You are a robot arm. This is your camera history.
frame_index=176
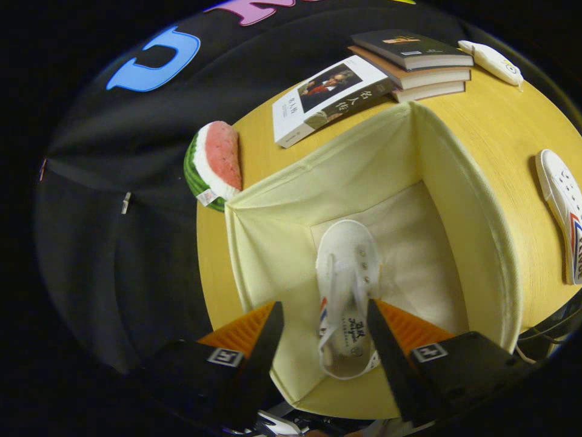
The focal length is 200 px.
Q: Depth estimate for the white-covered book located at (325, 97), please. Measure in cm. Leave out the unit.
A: 30.0
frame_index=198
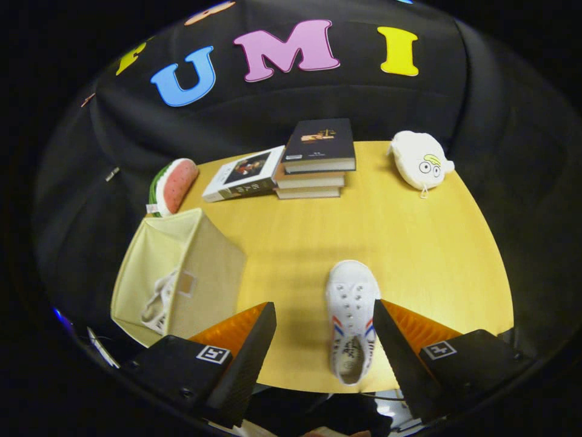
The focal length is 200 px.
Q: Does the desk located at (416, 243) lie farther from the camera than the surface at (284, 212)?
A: nope
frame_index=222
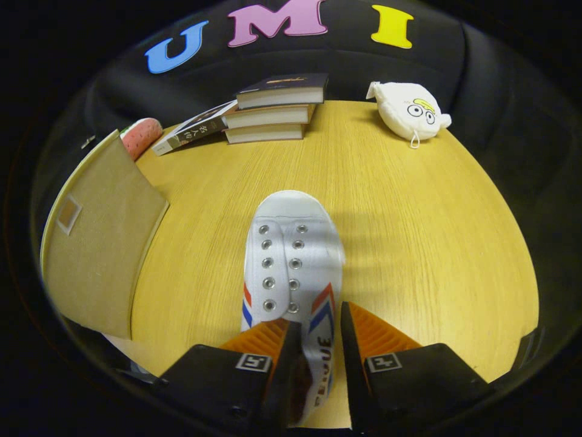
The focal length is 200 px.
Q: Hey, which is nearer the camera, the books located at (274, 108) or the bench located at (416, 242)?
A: bench
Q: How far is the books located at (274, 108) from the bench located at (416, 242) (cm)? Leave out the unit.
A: 33.3
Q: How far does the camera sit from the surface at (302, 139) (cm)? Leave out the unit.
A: 36.2
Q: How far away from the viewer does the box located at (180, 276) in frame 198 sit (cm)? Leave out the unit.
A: 23.5
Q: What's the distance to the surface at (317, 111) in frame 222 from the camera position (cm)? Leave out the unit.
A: 45.5
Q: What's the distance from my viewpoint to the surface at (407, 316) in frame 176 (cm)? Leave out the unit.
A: 9.5
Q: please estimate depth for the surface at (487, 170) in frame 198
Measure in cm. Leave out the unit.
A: 49.1
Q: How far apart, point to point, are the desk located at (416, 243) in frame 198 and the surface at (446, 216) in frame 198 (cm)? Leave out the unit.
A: 11.9
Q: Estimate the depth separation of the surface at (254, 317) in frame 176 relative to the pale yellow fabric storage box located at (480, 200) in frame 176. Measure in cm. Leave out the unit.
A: 4.2
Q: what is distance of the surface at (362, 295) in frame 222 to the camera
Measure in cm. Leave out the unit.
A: 17.1
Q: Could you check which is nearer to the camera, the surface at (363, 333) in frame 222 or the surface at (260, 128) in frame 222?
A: surface at (363, 333) in frame 222
